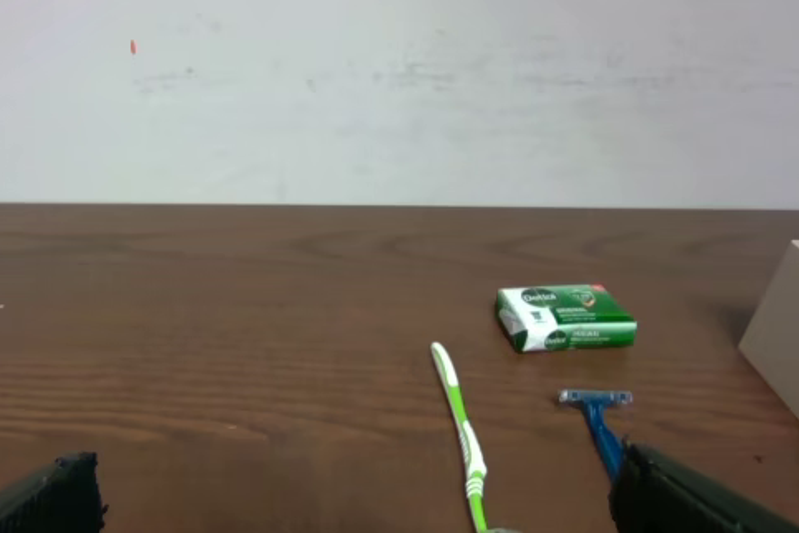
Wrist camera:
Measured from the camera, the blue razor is 339 mm away.
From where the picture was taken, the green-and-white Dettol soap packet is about 384 mm away.
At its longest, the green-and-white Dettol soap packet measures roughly 93 mm.
